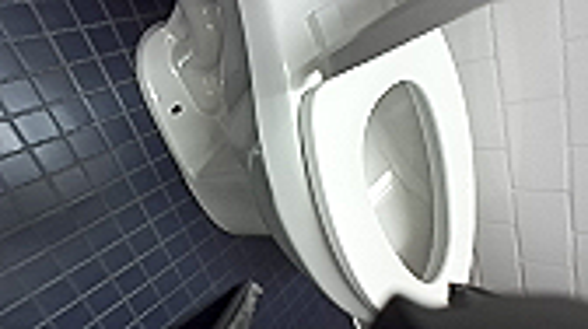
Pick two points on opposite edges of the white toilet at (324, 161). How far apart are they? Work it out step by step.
Physical size ≈ 51.3 cm
Edge pixels: (180, 161), (470, 161)
Size in the image = 470 - 180 = 290 px
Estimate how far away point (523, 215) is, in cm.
55.1
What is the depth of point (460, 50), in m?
0.53
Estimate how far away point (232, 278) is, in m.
0.73
